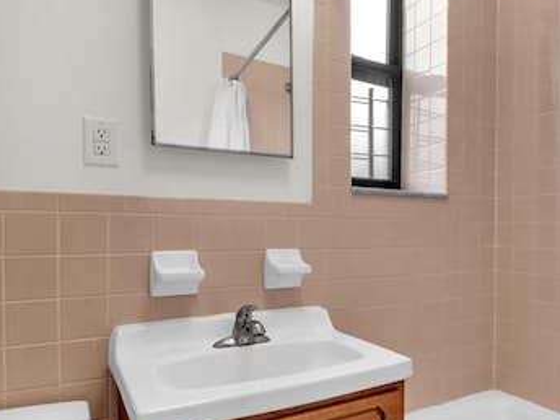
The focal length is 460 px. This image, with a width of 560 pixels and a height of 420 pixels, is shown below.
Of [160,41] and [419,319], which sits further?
[419,319]

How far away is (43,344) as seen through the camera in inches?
49.5

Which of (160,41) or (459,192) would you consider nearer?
(160,41)

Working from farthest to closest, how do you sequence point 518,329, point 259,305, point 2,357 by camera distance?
1. point 518,329
2. point 259,305
3. point 2,357

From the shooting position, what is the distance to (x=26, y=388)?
1.24 metres

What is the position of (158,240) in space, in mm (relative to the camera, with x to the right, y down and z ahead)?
(-316, 88, 1367)

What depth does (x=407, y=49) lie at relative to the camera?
1974 mm

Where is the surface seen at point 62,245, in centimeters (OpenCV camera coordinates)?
(-52, 9, 128)

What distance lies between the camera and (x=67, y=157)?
1305mm

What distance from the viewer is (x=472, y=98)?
1.85m

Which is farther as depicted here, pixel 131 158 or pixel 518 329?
pixel 518 329

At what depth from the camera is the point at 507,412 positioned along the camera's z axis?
66.5 inches

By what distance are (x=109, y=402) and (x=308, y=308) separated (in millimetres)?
607

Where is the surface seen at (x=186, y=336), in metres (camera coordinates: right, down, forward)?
(-0.25, 0.36, 1.36)

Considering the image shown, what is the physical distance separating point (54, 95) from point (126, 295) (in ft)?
1.73

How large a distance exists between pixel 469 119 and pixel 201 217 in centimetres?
116

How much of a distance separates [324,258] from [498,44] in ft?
4.03

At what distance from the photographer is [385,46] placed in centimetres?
200

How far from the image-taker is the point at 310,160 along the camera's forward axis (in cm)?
156

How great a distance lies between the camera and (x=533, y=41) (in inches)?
68.8

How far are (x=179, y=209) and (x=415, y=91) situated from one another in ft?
3.69

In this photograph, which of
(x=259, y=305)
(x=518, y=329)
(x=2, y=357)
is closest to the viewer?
(x=2, y=357)

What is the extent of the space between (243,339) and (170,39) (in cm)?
85
